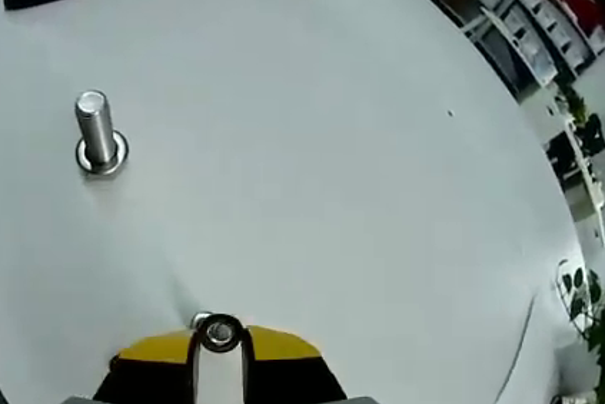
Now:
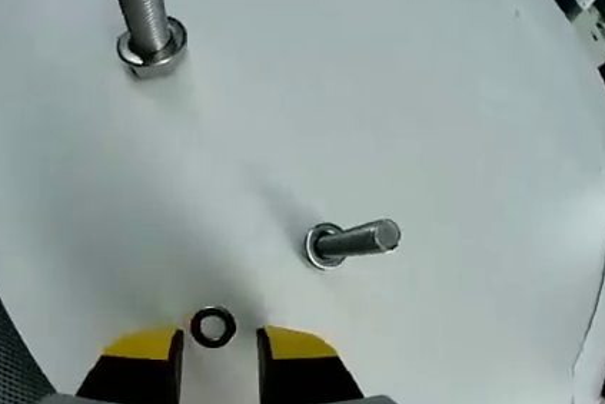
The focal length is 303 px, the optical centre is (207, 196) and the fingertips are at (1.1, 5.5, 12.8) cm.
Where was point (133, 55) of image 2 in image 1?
[86, 160]
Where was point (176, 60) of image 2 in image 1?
[119, 169]
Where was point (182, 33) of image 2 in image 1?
[125, 148]
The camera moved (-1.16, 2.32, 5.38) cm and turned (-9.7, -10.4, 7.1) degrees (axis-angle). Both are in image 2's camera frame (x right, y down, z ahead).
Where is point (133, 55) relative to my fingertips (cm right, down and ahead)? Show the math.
In image 1: (86, 160)
Lens distortion: too large to triangulate
Estimated depth ≈ 13.7 cm
Right of the camera ≈ -3.7 cm
Down from the camera ≈ -7.1 cm
Offset = (right, down, depth) − fingertips = (-3.7, -7.1, 13.7) − (1.1, 5.5, 12.8) = (-4.8, -12.6, 0.9) cm
Between the fingers? no
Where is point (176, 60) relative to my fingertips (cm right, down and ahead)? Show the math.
In image 1: (119, 169)
Lens distortion: too large to triangulate
Estimated depth ≈ 14.1 cm
Right of the camera ≈ -1.6 cm
Down from the camera ≈ -6.8 cm
Offset = (right, down, depth) − fingertips = (-1.6, -6.8, 14.1) − (1.1, 5.5, 12.8) = (-2.7, -12.3, 1.3) cm
Between the fingers? no
